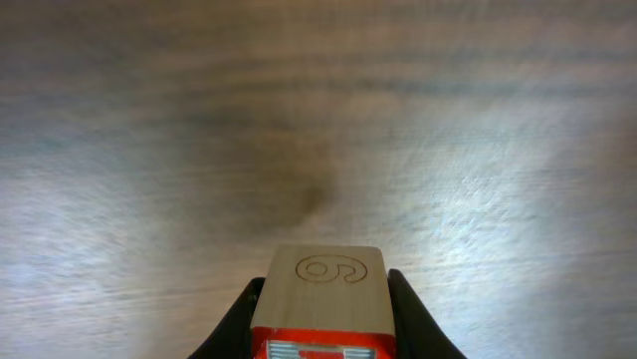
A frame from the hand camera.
[request] distance from camera to the surface at (45, 267)?
[reply] About 11.6 cm
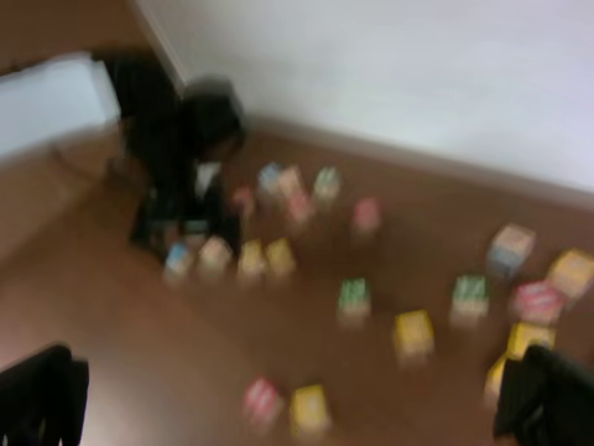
[request] distance from camera to the surface at (24, 190)?
[reply] About 84.8 cm
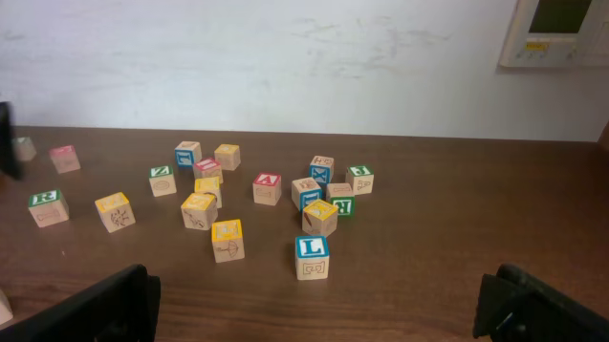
[request] distance from camera to the surface at (537, 51)?
[reply] About 56.1 cm
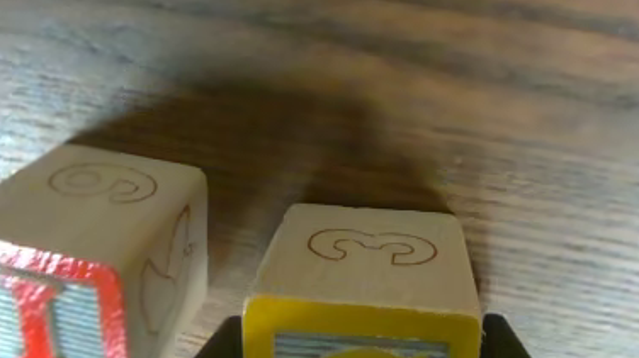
[request] distance from camera to the surface at (235, 153)?
[reply] About 9.8 cm
